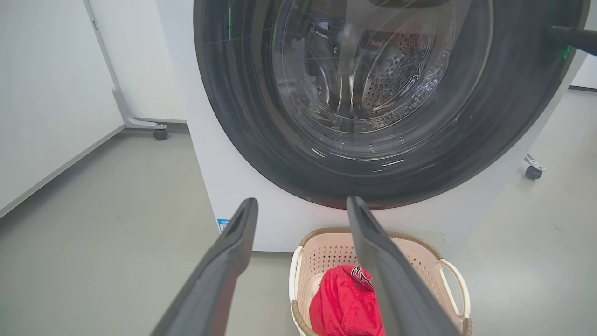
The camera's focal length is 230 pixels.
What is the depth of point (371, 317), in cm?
36.4
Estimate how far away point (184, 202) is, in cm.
72.8
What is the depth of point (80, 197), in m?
0.72
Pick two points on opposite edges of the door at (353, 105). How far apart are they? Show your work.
True size: about 47.4 cm
Opposite edges: (211, 105), (547, 105)
Apparent size = 547 - 211 = 336 px
